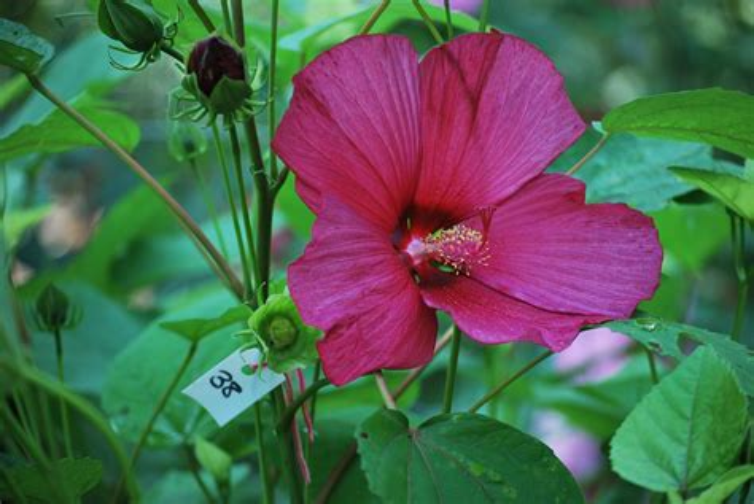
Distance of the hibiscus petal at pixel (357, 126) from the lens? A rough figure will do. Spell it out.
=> Sixty-six centimetres.
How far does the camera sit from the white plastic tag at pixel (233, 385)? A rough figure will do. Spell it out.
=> Sixty-six centimetres.
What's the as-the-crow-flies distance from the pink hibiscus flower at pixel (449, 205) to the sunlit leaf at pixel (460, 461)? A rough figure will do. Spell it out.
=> Twelve centimetres.
